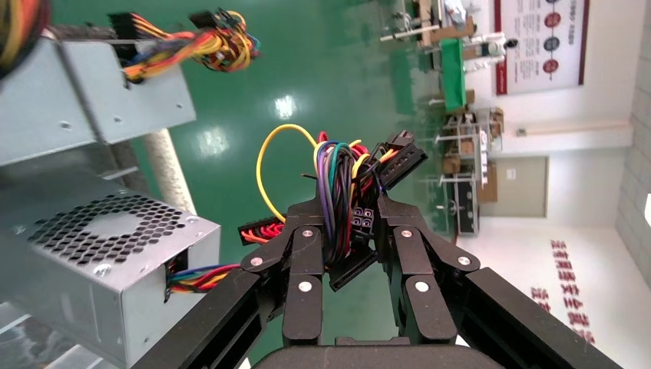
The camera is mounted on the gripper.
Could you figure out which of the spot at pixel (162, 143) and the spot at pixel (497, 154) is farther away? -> the spot at pixel (497, 154)
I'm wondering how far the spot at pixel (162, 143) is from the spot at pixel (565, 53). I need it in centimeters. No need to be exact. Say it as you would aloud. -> seven hundred sixty-one centimetres
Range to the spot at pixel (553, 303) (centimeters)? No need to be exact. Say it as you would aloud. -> five hundred eighty-three centimetres
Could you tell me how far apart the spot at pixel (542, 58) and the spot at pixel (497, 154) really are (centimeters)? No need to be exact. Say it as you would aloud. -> one hundred ninety-nine centimetres
